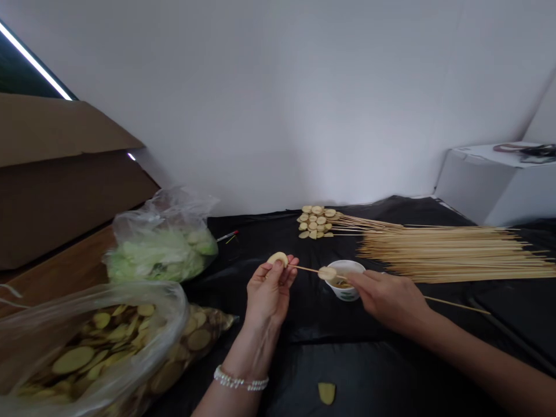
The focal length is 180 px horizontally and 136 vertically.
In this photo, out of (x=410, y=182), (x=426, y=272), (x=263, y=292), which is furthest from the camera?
(x=410, y=182)

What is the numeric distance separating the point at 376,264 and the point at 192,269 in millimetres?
431

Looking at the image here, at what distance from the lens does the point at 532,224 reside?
0.307 m

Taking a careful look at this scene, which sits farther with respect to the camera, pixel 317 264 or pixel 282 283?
pixel 317 264

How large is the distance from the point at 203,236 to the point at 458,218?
2.340 feet

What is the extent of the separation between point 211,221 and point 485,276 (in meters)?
0.852

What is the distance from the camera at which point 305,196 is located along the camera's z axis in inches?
26.25

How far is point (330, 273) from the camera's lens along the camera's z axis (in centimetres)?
28.5

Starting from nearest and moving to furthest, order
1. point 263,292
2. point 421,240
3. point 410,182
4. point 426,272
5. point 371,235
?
1. point 263,292
2. point 426,272
3. point 421,240
4. point 371,235
5. point 410,182

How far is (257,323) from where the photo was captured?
0.251 metres

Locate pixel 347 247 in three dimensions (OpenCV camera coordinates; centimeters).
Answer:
(18.5, 13.9, 44.9)

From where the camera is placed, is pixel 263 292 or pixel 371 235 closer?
pixel 263 292

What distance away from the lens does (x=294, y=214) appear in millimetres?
672

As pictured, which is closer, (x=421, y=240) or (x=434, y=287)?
(x=434, y=287)

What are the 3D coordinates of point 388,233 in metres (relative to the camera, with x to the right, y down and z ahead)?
(0.301, 0.090, 0.441)

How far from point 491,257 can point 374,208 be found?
1.123 feet

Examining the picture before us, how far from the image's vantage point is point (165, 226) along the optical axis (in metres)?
0.467

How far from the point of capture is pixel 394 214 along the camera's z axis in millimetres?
537

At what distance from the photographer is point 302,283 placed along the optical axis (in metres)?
0.386

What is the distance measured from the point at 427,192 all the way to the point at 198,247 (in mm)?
780

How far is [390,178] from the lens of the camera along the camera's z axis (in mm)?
586

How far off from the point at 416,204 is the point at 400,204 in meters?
0.052

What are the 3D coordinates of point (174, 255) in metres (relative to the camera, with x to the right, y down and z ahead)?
(-0.218, 0.136, 0.450)
